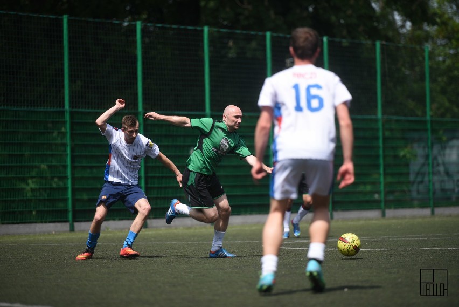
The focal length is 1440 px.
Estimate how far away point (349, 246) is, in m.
17.562
